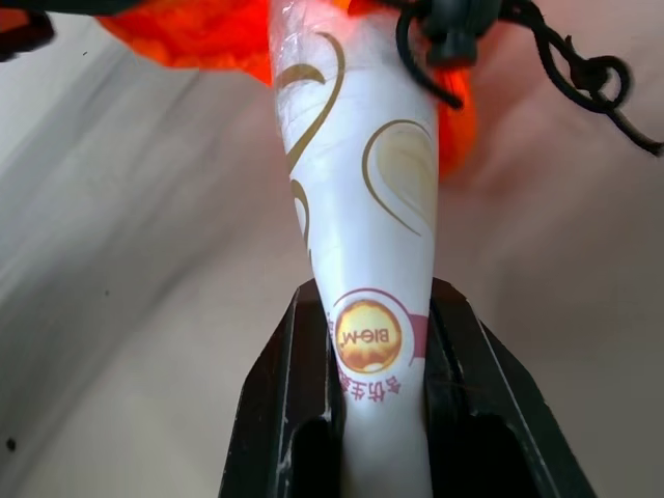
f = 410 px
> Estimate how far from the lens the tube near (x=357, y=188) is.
3 inches.
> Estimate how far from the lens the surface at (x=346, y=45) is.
3 inches.
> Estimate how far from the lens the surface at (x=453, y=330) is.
3 inches.
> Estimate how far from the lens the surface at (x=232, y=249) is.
6 inches.
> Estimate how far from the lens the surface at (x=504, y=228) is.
4 inches.
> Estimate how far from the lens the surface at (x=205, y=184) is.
7 inches.
